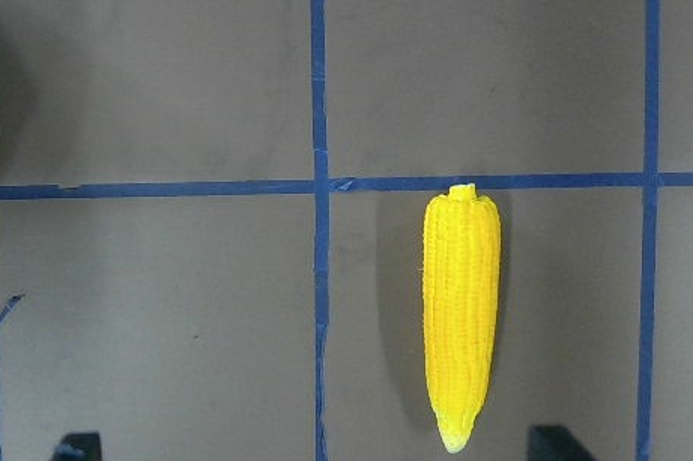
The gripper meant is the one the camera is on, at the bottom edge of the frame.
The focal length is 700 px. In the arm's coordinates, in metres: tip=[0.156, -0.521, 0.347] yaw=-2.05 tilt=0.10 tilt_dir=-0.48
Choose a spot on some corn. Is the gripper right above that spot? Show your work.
Corn: pixel (460, 225)
Where the gripper would land: (280, 271)
Offset right in the picture: about 0.118 m
Offset up in the picture: about 0.033 m
Picture right, in the arm's axes = (cos(yaw), sin(yaw)) = (cos(-2.05), sin(-2.05)) = (-0.461, -0.887)
Picture up, in the arm's axes = (-sin(yaw), cos(yaw)) = (0.887, -0.461)
Move = offset right * picture right + offset up * picture up = 0.118 * (-0.461, -0.887) + 0.033 * (0.887, -0.461) = (-0.025, -0.120) m
New position = tip + move = (0.156, -0.521) + (-0.025, -0.120) = (0.131, -0.641) m
Distance to move = sqrt((-0.025)^2 + (-0.120)^2) = 0.123 m
Lined up (within 0.02 m)? 0.123 >= 0.02, so no
